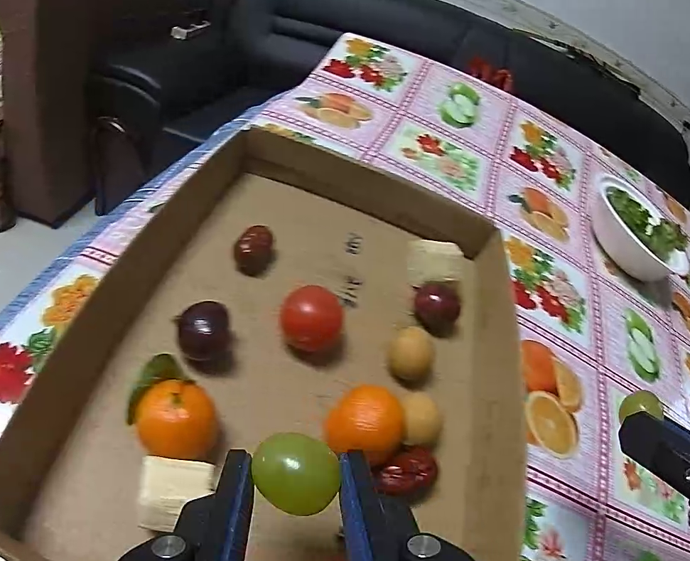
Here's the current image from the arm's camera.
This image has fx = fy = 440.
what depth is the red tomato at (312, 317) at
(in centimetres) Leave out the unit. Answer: 20.6
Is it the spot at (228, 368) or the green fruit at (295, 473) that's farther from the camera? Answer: spot at (228, 368)
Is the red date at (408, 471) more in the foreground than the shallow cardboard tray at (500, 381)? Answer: yep
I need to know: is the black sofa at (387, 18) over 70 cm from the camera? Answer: yep
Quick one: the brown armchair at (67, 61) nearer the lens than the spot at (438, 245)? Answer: nope
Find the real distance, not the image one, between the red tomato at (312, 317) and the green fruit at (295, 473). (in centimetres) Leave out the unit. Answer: 10.5
